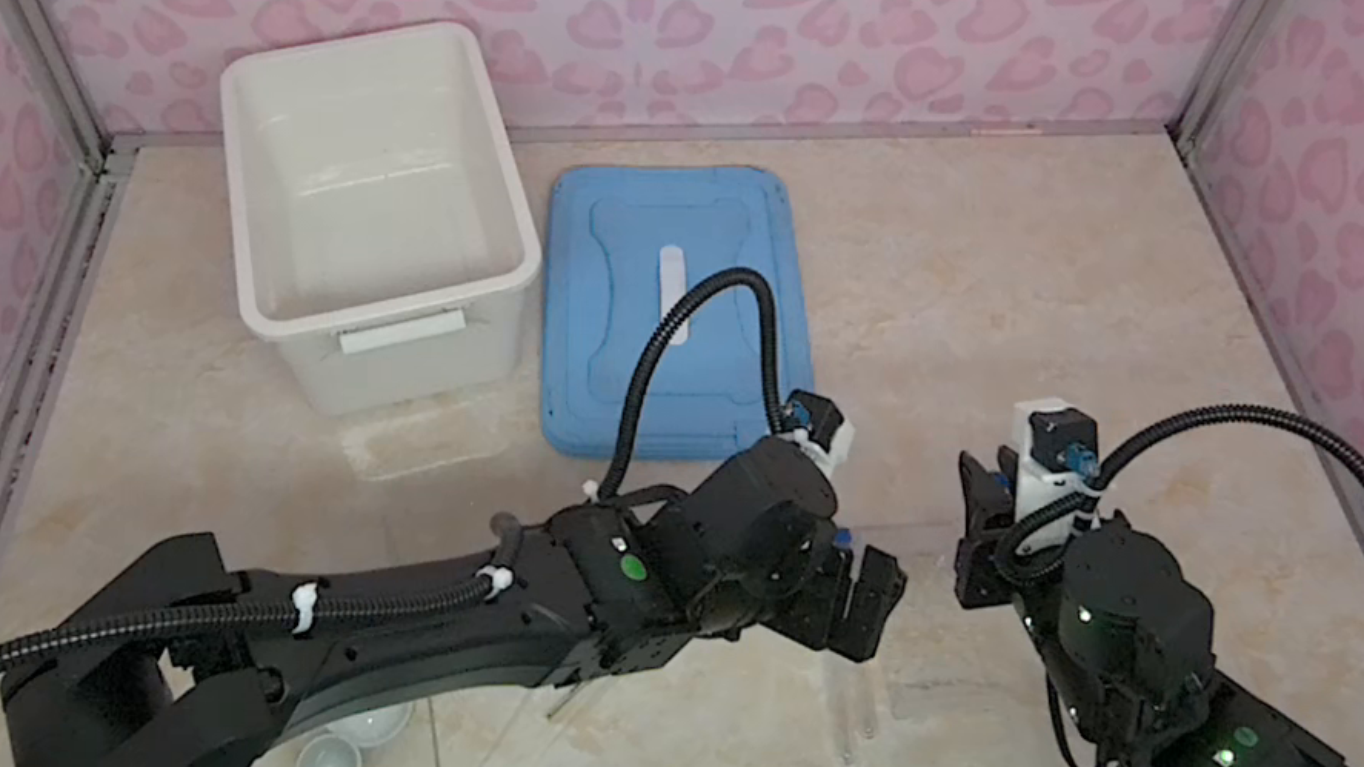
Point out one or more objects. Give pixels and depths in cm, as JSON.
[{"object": "white plastic storage bin", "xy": [380, 226], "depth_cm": 115.4}]
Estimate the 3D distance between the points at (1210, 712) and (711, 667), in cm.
36.6
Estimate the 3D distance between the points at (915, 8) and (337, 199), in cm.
61.1
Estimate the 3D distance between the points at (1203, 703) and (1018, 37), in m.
0.724
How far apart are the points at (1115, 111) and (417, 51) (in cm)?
75.5
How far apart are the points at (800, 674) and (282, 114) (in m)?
0.684
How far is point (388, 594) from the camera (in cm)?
50.8
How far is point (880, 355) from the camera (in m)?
1.057
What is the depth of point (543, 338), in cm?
105.5
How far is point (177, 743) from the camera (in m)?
0.425
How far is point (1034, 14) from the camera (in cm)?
115.9
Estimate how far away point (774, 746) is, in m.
0.839
